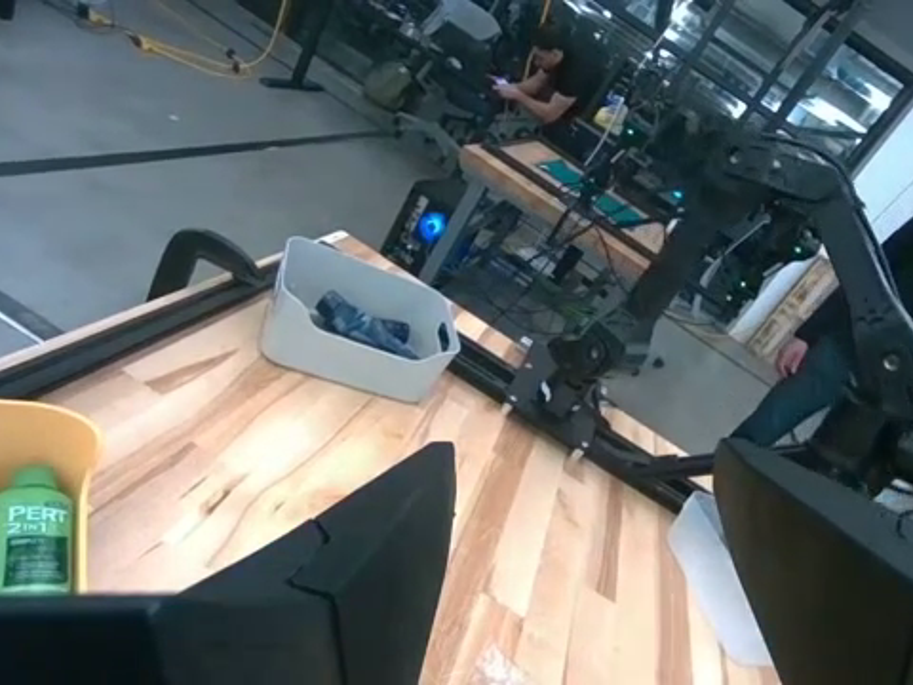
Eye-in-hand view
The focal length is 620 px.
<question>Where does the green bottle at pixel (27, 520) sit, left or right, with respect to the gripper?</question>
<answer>left</answer>
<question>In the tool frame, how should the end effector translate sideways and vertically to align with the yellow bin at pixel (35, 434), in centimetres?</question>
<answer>left 29.8 cm; down 11.0 cm</answer>
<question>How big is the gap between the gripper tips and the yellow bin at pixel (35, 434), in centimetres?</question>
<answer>38.3 cm</answer>
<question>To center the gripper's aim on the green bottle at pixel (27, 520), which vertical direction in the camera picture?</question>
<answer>down</answer>
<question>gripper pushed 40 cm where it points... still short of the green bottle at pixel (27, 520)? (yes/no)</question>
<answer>no</answer>
